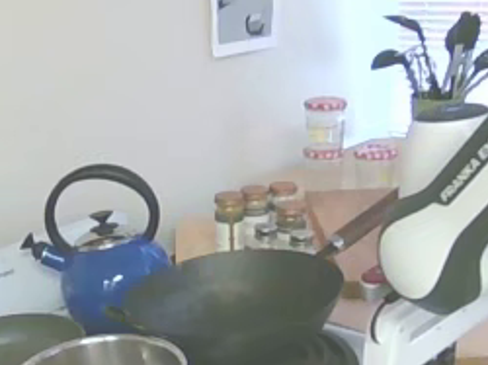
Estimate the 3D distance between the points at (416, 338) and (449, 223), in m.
0.212
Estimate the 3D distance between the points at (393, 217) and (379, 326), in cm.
14.6
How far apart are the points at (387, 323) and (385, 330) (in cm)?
0.8
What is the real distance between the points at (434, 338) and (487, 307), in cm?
9.2
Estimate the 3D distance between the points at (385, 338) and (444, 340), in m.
0.092
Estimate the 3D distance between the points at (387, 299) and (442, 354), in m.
0.131
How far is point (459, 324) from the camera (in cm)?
79.4
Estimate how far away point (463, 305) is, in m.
0.598
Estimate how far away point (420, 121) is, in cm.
68.1
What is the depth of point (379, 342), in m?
0.738
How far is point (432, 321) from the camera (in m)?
0.762
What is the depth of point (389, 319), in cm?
73.0
